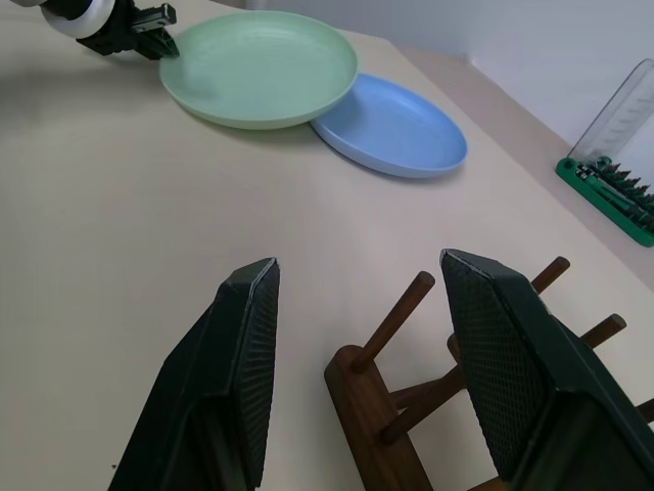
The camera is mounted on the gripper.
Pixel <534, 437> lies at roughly 6.3 centimeters from the camera.
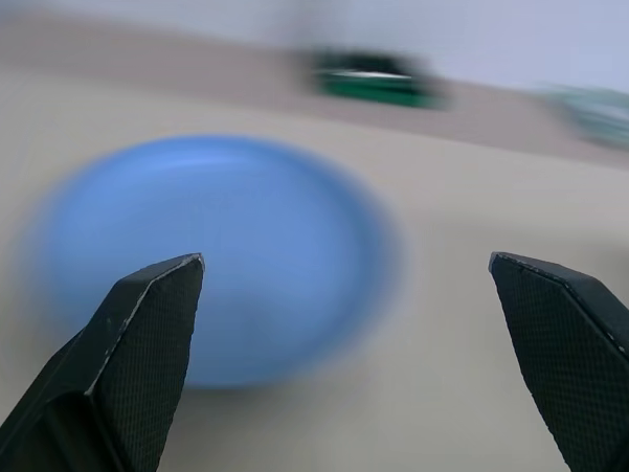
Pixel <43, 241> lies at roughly 20.6 centimeters from the camera.
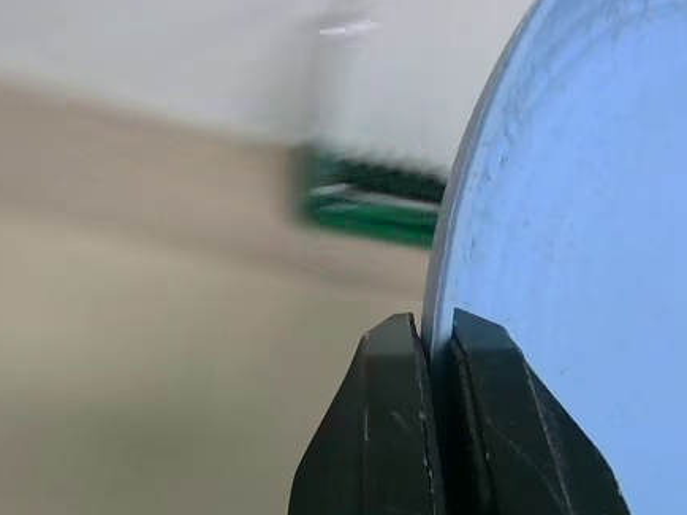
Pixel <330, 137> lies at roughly 57.1 centimeters from the camera.
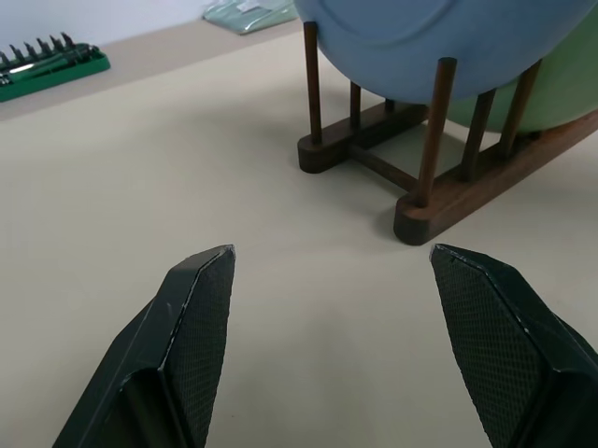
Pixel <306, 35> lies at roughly 21.4 centimeters from the camera.
